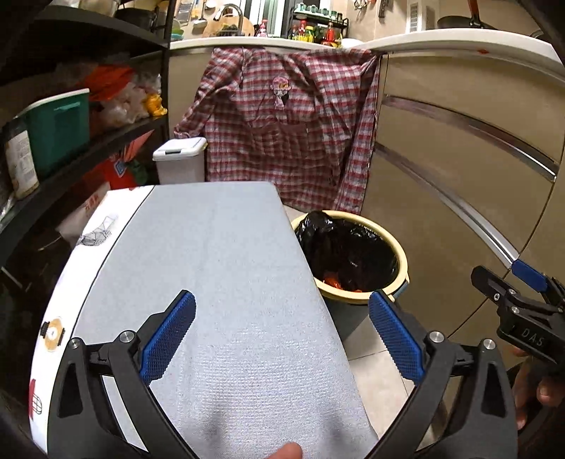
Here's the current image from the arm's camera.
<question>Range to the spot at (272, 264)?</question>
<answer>About 34.8 cm.</answer>
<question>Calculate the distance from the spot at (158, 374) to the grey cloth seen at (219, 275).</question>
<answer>About 26.1 cm.</answer>
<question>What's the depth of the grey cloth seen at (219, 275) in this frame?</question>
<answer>About 31.5 cm.</answer>
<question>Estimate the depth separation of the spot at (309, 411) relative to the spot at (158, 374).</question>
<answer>About 11.0 cm.</answer>
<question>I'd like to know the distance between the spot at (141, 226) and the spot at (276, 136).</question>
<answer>About 71.5 cm.</answer>
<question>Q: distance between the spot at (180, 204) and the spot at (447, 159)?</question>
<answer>About 61.9 cm.</answer>
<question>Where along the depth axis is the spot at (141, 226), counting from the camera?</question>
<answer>About 38.6 cm.</answer>
